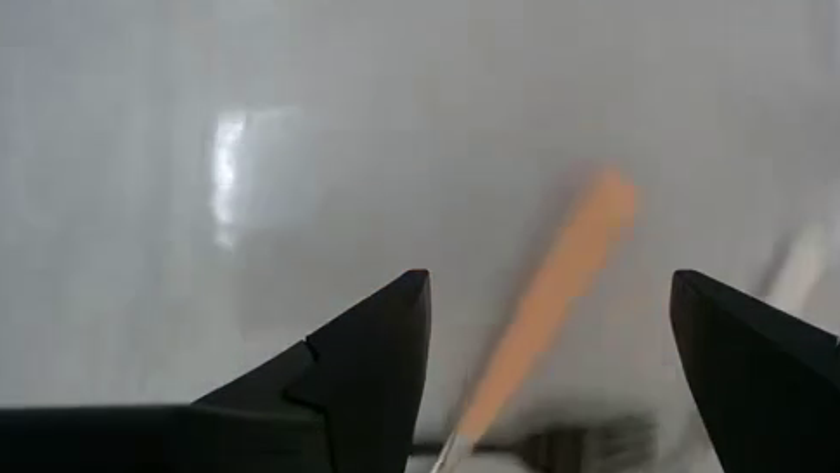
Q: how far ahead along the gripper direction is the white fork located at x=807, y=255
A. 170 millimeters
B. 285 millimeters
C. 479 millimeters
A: A
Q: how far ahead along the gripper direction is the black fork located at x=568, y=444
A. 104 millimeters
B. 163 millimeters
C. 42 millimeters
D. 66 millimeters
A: A
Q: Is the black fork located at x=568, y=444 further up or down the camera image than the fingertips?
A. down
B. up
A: A
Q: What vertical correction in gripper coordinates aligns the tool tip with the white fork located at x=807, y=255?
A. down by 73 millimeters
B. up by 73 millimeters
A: A
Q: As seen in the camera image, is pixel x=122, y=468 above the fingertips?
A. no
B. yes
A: A
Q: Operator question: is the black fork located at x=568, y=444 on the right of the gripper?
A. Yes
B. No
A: A
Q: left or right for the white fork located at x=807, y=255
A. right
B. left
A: A
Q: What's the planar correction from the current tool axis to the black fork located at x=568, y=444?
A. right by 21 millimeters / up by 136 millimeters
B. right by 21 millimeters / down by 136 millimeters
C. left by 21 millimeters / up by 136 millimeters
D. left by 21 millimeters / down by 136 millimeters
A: B
